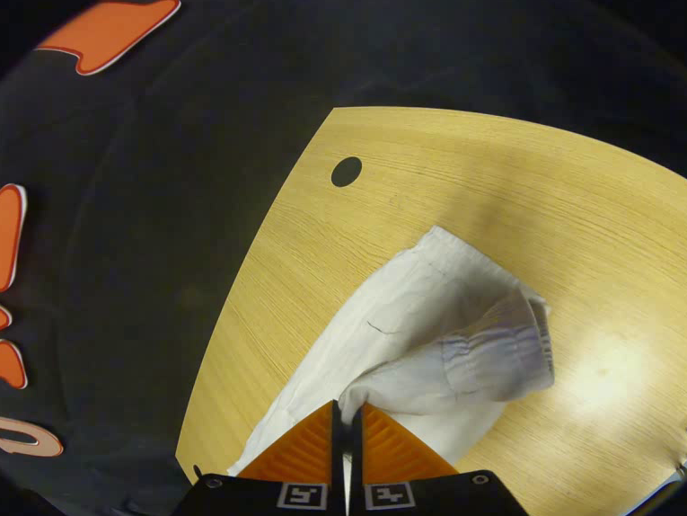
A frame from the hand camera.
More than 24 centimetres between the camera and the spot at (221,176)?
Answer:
yes
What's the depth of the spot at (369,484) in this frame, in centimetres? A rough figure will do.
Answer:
It's 6 centimetres away.
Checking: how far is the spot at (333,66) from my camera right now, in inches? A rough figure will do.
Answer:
Approximately 17 inches.
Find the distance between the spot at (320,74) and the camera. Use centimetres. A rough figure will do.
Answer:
It's 44 centimetres away.
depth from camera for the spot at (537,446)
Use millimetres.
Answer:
I'd estimate 152 millimetres.
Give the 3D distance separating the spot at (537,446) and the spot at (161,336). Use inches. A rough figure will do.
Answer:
It comes to 22 inches.
